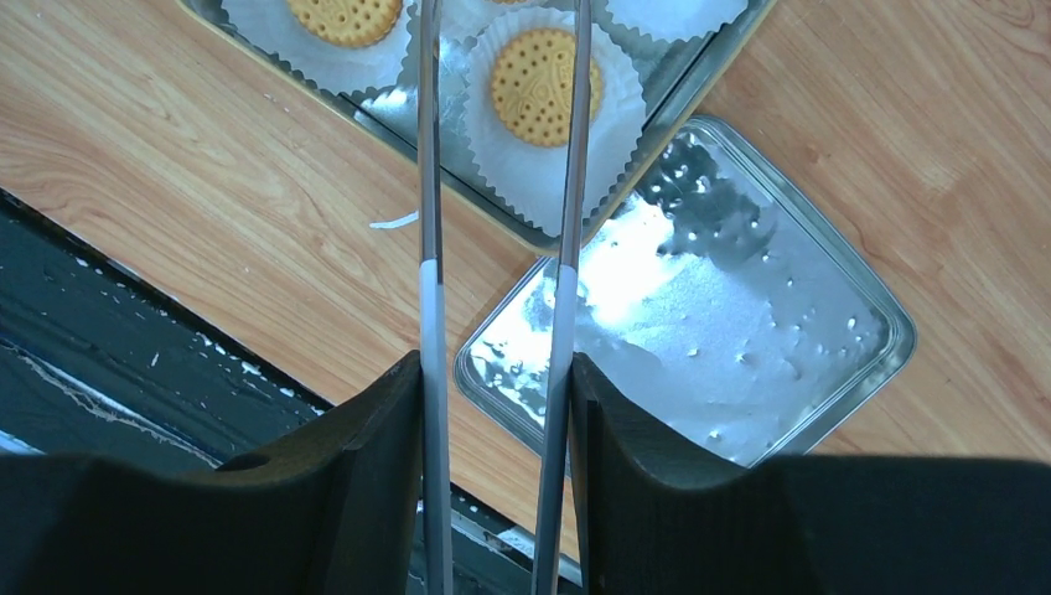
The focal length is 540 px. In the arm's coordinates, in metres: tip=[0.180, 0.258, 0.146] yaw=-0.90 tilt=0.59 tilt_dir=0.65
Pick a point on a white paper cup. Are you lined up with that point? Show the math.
White paper cup: pixel (519, 166)
Where the gripper would land: (505, 264)
Offset right in the image ≈ 0.006 m
Offset up in the image ≈ 0.050 m
Image right, in the arm's axes = (cos(yaw), sin(yaw)) = (cos(-0.90), sin(-0.90)) = (0.622, -0.783)
Image up, in the arm's axes = (-sin(yaw), cos(yaw)) = (0.783, 0.622)
Move = offset right × image right + offset up × image up = 0.006 × (0.622, -0.783) + 0.050 × (0.783, 0.622) = (0.043, 0.026) m
New position = tip + move = (0.180, 0.258) + (0.043, 0.026) = (0.223, 0.284) m
Distance to move = √(0.043² + 0.026²) = 0.050 m
Lined up (within 0.02 m)? 0.050 ≥ 0.02, so no
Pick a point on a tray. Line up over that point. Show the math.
Tray: pixel (746, 329)
Where the gripper would land: (505, 264)
Offset right in the image ≈ 0.128 m
Offset up in the image ≈ -0.035 m
Image right, in the arm's axes = (cos(yaw), sin(yaw)) = (cos(-0.90), sin(-0.90)) = (0.622, -0.783)
Image up, in the arm's axes = (-sin(yaw), cos(yaw)) = (0.783, 0.622)
Move = offset right × image right + offset up × image up = 0.128 × (0.622, -0.783) + (-0.035) × (0.783, 0.622) = (0.052, -0.122) m
New position = tip + move = (0.180, 0.258) + (0.052, -0.122) = (0.232, 0.136) m
Distance to move = √(0.052² + (-0.122)²) = 0.133 m
Lined up already (within 0.02 m)? 0.133 ≥ 0.02, so no
